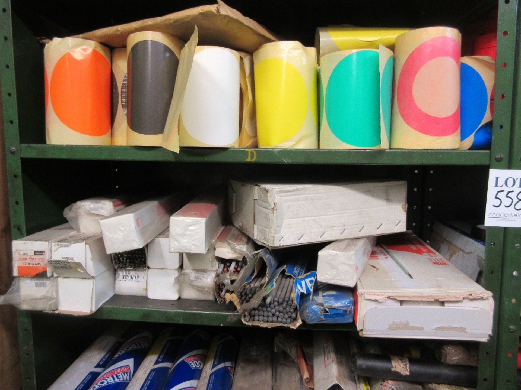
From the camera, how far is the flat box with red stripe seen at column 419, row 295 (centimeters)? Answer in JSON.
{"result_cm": 65.2}
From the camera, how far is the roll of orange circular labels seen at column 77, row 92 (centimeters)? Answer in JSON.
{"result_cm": 73.3}
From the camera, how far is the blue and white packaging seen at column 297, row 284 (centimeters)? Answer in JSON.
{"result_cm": 69.5}
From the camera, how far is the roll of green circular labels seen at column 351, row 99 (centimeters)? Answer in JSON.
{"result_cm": 69.0}
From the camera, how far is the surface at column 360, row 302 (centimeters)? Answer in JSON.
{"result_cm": 66.2}
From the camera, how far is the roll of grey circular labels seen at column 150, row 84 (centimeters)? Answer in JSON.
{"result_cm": 68.6}
